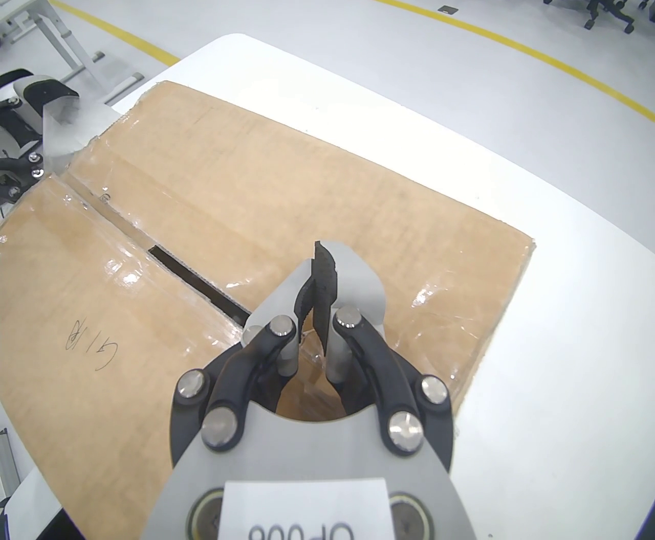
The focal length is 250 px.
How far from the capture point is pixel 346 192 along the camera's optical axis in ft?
0.478

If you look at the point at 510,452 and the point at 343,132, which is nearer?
the point at 510,452

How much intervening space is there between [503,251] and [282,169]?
13.5 cm

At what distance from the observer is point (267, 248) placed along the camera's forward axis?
140 mm

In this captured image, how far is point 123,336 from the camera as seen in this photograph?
122 millimetres

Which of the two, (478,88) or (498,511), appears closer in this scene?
(498,511)

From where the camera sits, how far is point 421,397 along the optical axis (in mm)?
68

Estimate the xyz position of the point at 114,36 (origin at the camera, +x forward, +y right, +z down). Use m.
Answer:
(1.867, -1.707, -1.912)

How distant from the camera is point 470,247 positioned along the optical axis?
12.4 centimetres

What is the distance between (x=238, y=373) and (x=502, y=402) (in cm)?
28.2

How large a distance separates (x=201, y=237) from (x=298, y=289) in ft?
0.253

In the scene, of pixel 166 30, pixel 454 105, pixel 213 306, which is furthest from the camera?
pixel 166 30

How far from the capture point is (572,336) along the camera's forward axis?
241mm

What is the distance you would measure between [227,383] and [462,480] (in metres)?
0.273

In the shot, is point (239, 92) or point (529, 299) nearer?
point (529, 299)

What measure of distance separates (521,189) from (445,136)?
0.130 metres

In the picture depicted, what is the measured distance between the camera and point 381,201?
0.140 m

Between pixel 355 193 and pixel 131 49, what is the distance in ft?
8.729

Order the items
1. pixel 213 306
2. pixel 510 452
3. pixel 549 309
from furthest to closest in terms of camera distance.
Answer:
pixel 549 309
pixel 510 452
pixel 213 306

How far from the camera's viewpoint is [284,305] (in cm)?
9.3

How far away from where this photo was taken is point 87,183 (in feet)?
0.532

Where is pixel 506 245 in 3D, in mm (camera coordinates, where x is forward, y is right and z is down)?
(122, 98, -8)

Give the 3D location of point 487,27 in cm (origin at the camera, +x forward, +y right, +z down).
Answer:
(143.5, 112.0, -153.6)
